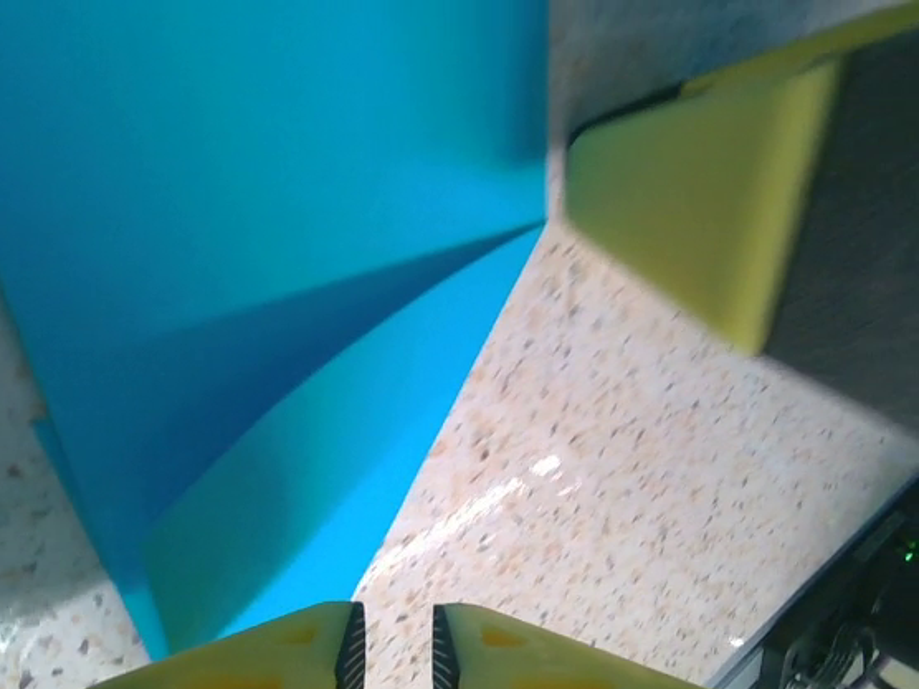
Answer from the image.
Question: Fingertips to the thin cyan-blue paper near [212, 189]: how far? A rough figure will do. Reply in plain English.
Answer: Straight-line range from the fingertips to the thin cyan-blue paper near [212, 189]: 69mm.

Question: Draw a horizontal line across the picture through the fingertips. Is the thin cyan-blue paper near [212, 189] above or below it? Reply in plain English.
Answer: In the picture, the thin cyan-blue paper near [212, 189] is above the fingertips.

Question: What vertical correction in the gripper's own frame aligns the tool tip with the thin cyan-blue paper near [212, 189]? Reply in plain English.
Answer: The up/down offset of the thin cyan-blue paper near [212, 189] from the tool axis, in the tool frame, is 58mm up.

